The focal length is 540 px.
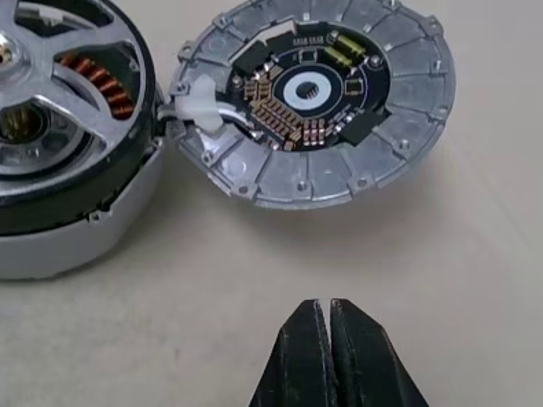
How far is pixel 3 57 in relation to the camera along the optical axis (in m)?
0.14

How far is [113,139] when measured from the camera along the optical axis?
0.475ft

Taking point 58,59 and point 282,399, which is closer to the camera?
point 282,399

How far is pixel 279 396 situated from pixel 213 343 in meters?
0.09

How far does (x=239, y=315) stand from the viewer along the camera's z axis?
0.533 ft

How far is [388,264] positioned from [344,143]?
49 millimetres

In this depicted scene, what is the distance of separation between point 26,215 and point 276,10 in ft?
0.35

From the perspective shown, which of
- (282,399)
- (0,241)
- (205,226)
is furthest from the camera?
(205,226)

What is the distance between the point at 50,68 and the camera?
0.15 m

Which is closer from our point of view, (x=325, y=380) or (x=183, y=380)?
(x=325, y=380)

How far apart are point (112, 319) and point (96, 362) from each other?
0.043 ft

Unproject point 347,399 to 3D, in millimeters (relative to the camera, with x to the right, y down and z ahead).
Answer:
(10, 26, 71)

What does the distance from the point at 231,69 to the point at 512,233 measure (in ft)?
0.39

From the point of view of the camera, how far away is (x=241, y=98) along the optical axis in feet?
0.57

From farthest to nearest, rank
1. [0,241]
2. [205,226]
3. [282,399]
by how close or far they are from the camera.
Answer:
[205,226]
[0,241]
[282,399]

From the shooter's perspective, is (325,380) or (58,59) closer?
(325,380)

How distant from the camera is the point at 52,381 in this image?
0.14 meters

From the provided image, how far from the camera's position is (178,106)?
0.554 ft

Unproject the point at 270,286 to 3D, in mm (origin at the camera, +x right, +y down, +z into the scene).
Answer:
(0, 26, 169)

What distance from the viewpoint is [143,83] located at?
156 millimetres

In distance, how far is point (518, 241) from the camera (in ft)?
0.65

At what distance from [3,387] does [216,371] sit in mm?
57

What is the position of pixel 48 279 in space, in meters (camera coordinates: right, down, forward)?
(-0.066, 0.022, 0.157)
